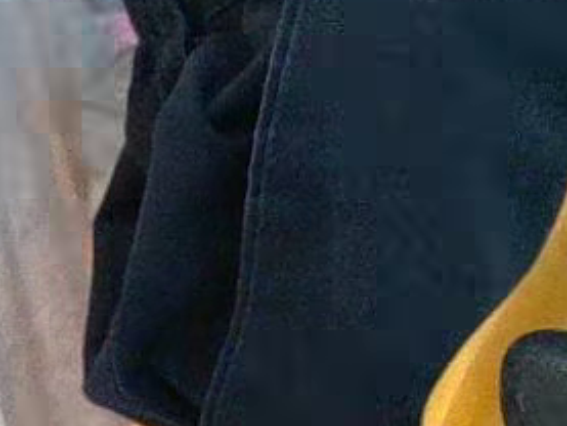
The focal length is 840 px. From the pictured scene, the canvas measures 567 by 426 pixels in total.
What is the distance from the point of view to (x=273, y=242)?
0.514 feet

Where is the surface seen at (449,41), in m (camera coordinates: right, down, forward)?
(0.030, -0.031, 0.159)

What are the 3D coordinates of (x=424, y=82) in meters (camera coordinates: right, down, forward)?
(0.025, -0.023, 0.158)

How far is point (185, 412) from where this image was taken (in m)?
0.18

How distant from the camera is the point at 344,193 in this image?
0.517ft

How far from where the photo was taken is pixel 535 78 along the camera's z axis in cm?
16.5

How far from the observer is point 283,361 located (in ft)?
0.52

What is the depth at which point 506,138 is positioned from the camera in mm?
164

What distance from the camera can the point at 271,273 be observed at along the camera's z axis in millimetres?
157

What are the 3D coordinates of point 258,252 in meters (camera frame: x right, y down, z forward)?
(-0.005, 0.008, 0.156)

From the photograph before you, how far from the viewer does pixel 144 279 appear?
184mm

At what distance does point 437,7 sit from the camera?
0.16 metres
